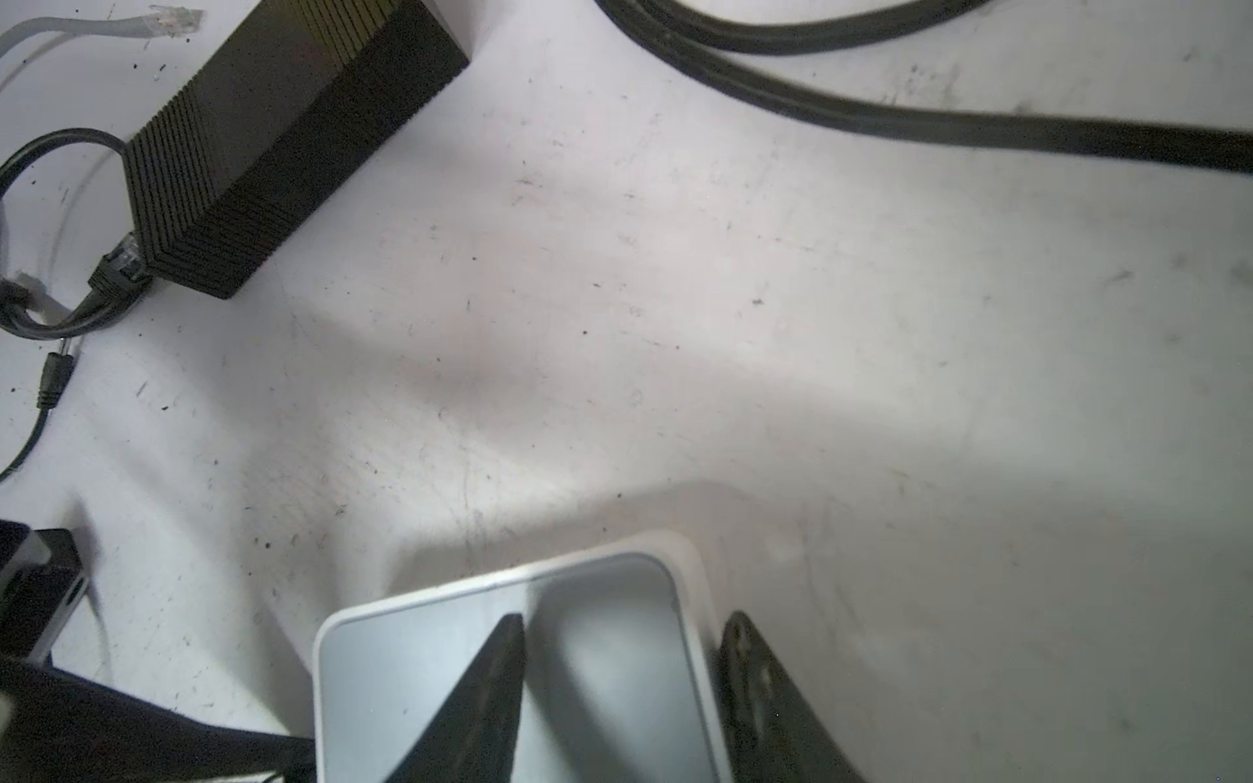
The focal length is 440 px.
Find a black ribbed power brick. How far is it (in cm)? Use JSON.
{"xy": [324, 72], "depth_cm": 14.8}
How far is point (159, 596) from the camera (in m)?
0.171
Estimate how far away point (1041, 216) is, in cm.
9.8
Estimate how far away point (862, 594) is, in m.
0.097
